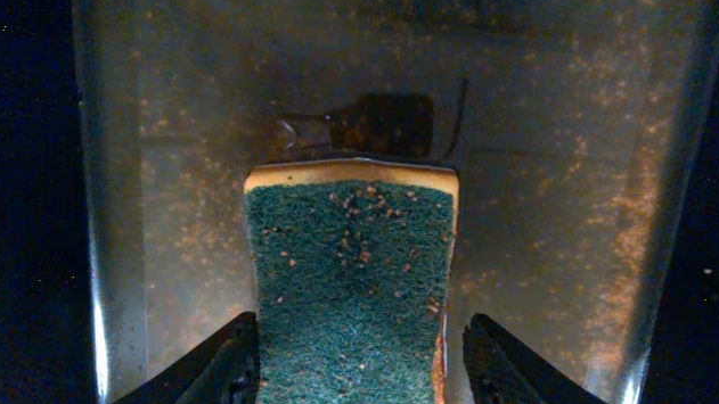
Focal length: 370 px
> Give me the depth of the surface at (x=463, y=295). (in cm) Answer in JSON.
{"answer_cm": 11.5}
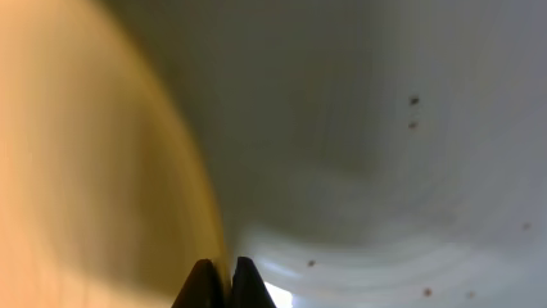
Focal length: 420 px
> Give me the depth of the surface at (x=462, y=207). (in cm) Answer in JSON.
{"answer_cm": 12.0}
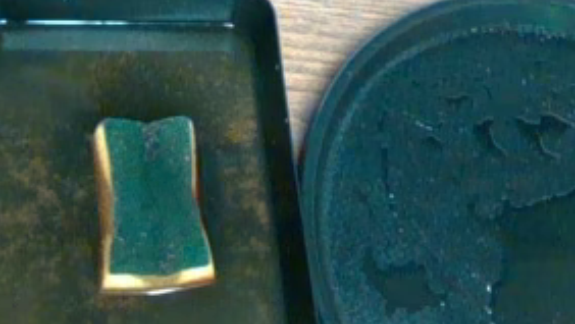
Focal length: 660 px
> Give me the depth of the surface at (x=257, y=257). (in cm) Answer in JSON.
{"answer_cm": 35.9}
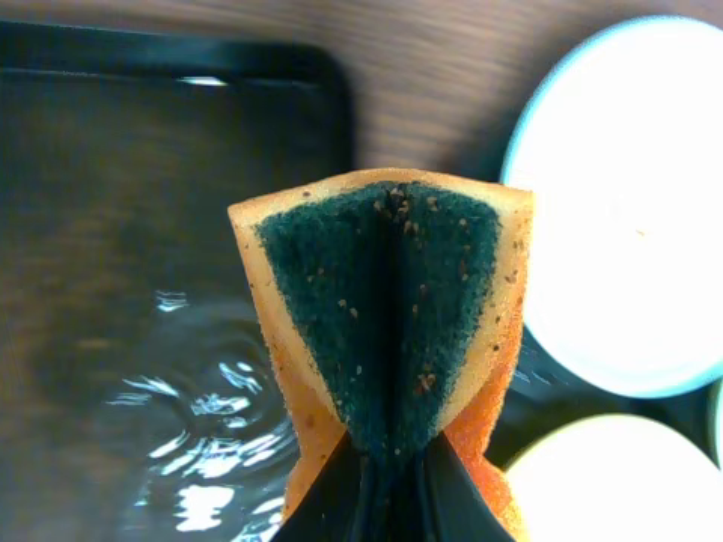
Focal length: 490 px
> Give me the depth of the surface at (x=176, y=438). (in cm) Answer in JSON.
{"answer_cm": 23.1}
